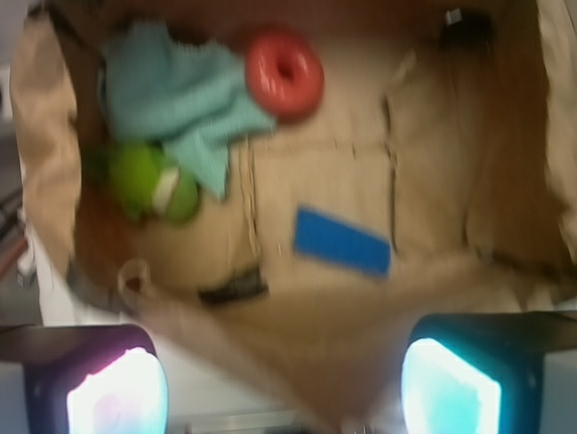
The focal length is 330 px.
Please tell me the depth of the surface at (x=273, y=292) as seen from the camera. 250 mm.
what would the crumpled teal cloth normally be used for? it's normally used for wiping or drying things.
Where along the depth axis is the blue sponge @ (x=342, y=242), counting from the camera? 237 mm.
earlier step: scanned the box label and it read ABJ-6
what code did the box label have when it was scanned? the box label read ABJ-6.
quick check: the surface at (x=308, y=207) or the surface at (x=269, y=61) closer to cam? The surface at (x=269, y=61).
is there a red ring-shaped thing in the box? yes, there is
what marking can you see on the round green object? a small whitish patch
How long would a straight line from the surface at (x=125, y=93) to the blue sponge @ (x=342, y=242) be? 177 mm.
